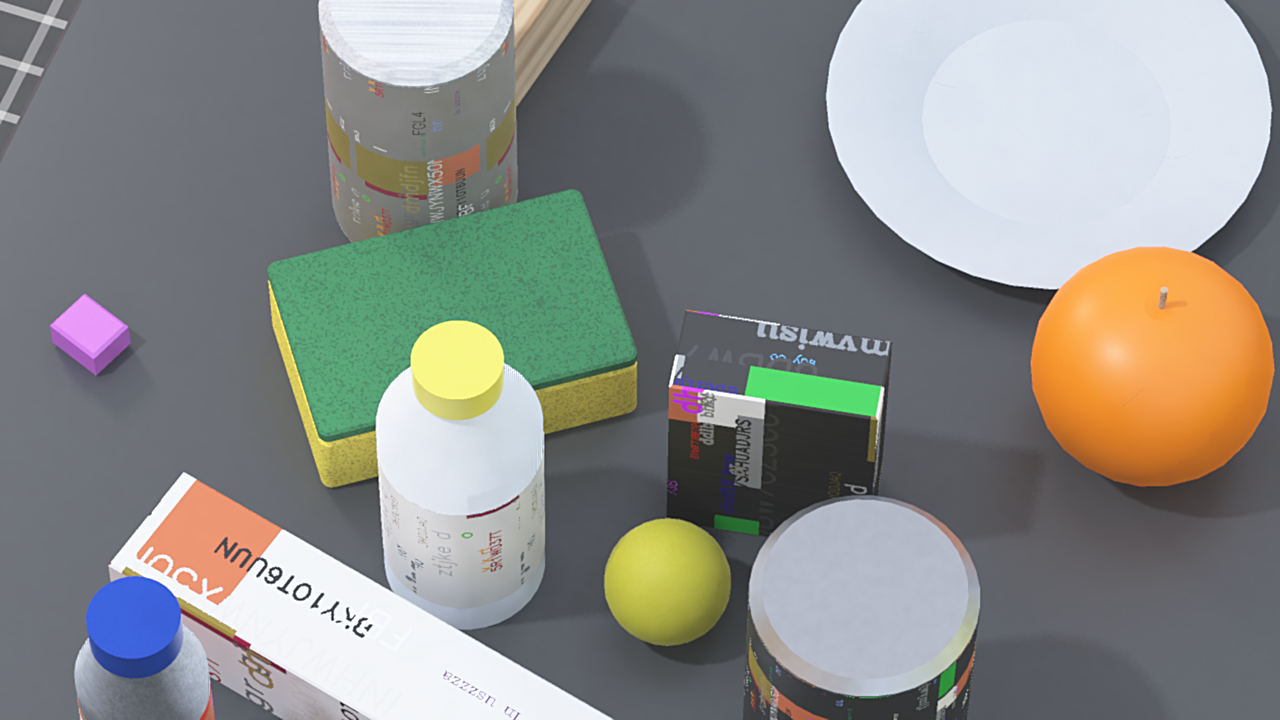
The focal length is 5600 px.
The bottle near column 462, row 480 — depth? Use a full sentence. The depth of the bottle near column 462, row 480 is 1.83m.
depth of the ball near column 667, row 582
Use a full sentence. The distance between the lens and the ball near column 667, row 582 is 1.87m.
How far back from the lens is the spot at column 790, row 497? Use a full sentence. From the look of it, the spot at column 790, row 497 is 1.90m from the camera.
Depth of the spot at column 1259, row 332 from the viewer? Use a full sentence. The spot at column 1259, row 332 is at a depth of 1.90m.
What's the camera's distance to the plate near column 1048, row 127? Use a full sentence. The camera is separated from the plate near column 1048, row 127 by 2.01m.
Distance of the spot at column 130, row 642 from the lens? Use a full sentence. The spot at column 130, row 642 has a depth from the camera of 1.77m.
